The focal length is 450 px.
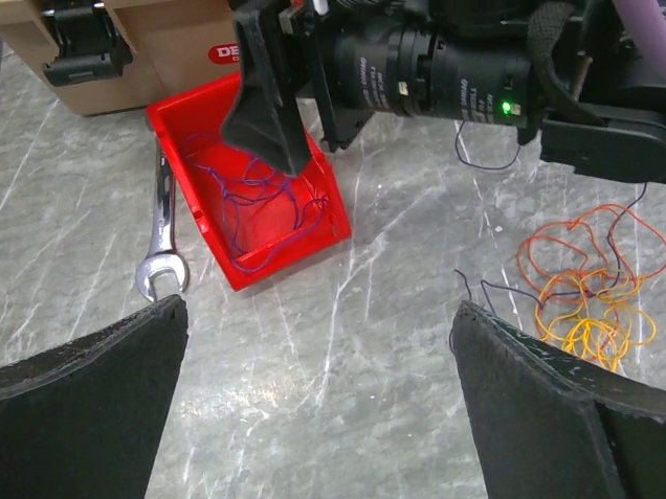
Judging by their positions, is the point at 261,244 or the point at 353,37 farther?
the point at 261,244

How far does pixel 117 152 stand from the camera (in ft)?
1.596

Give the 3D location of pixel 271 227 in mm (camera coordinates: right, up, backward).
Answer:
(-61, 22, -453)

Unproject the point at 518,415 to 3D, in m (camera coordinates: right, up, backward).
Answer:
(0.039, -0.035, -0.094)

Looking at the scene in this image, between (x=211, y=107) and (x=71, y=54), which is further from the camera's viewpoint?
(x=211, y=107)

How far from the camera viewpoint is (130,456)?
0.107 meters

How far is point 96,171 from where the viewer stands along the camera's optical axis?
478 millimetres

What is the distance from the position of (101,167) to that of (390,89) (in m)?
0.367

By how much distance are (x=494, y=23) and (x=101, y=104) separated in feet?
1.425

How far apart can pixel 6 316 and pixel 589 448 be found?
1.625ft

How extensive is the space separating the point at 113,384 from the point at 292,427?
0.315m

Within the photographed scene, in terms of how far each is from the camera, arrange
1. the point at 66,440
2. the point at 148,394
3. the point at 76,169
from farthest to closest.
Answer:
the point at 76,169 > the point at 148,394 > the point at 66,440

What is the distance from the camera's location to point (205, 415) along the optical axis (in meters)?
0.392

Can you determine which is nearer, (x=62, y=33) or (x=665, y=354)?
(x=62, y=33)

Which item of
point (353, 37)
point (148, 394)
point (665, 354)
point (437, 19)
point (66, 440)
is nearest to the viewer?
point (66, 440)

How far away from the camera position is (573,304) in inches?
16.78

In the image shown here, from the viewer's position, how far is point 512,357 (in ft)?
0.319

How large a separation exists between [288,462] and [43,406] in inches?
13.34

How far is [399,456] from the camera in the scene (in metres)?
0.379

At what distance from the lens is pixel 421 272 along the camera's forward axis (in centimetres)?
43.8

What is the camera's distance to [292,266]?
0.440 meters

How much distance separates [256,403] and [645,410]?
0.370m

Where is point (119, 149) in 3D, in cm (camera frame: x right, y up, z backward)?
(-22.9, 10.8, -48.8)
